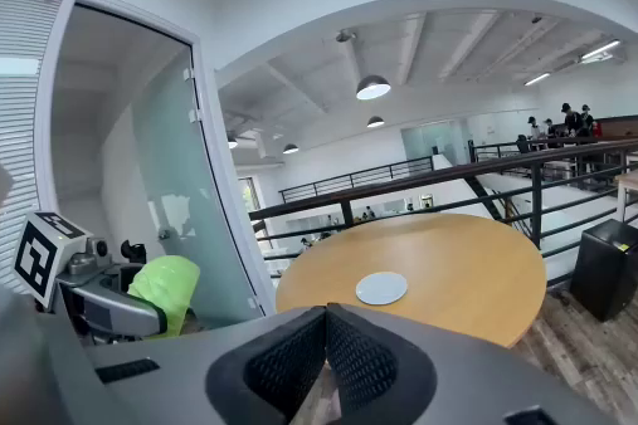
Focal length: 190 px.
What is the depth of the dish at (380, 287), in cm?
55.9
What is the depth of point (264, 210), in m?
1.424
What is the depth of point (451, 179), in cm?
104.6
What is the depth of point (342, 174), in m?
6.440
